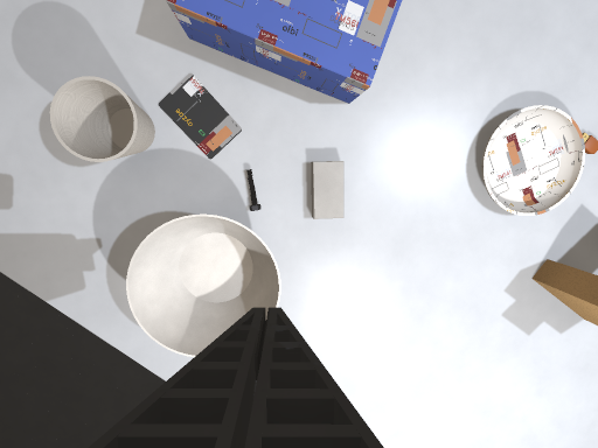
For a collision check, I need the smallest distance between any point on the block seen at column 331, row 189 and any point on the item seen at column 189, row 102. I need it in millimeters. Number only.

92

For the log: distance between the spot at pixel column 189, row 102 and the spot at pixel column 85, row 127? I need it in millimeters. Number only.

111

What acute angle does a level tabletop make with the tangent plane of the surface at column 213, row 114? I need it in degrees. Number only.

0

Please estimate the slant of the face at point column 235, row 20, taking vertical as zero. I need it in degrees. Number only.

90

